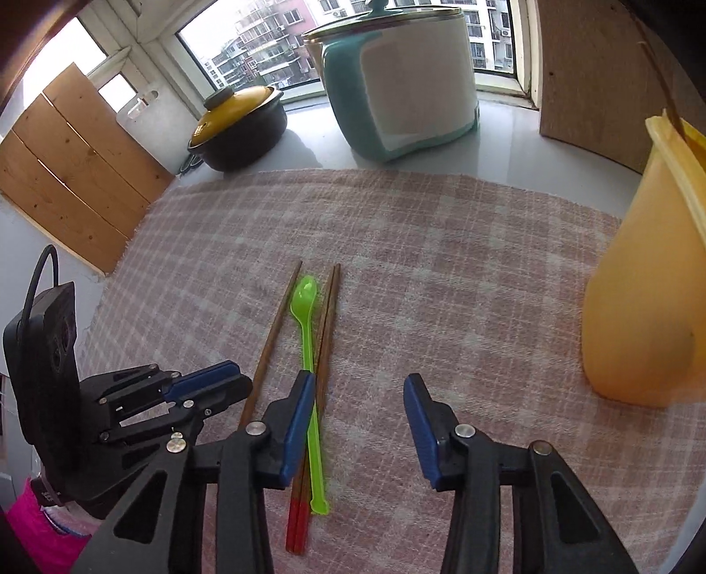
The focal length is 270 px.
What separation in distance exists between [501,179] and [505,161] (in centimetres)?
3.2

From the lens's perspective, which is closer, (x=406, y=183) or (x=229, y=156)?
(x=406, y=183)

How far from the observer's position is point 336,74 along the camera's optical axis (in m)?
0.15

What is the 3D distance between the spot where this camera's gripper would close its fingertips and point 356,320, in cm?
6.8

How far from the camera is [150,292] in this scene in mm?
301

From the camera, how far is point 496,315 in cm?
16.2

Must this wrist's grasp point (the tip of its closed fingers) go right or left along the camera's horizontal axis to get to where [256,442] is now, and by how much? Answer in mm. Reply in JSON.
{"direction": "left", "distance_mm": 30}

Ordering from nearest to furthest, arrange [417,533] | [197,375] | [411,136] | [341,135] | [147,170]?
[417,533]
[197,375]
[411,136]
[341,135]
[147,170]

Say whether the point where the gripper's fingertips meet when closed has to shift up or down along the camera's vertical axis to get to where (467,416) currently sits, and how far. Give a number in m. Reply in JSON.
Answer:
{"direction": "down", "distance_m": 0.029}

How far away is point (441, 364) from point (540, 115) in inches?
11.90

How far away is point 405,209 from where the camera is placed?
0.714 ft

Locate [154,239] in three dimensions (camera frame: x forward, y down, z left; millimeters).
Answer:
(365, -118, 348)

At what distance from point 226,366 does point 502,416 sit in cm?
18.3

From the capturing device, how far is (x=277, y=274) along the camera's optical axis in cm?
23.2

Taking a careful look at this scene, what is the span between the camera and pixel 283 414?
86mm

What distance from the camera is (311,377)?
110 mm

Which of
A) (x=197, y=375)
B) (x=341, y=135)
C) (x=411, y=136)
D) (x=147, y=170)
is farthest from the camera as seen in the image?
(x=147, y=170)

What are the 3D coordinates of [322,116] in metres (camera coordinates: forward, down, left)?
(0.353, -0.303, 0.051)

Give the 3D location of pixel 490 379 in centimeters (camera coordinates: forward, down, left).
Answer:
(14.8, 4.4, -8.4)

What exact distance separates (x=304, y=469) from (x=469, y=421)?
0.11 m

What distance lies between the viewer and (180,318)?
0.26m

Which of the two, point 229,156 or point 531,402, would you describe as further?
point 229,156

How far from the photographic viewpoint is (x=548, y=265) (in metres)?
0.16

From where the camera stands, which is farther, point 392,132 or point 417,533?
point 392,132

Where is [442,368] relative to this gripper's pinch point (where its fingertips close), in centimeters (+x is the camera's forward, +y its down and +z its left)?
(3.1, 0.2, -5.3)

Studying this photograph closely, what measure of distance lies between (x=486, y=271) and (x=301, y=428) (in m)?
0.16

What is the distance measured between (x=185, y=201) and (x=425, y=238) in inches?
15.95
